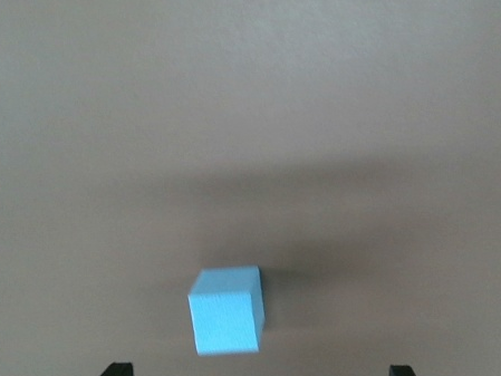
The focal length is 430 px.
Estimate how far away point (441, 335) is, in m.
0.457
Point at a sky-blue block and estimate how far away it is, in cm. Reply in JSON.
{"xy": [225, 295], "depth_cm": 37.9}
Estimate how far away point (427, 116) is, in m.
0.394
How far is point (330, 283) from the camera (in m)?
0.445
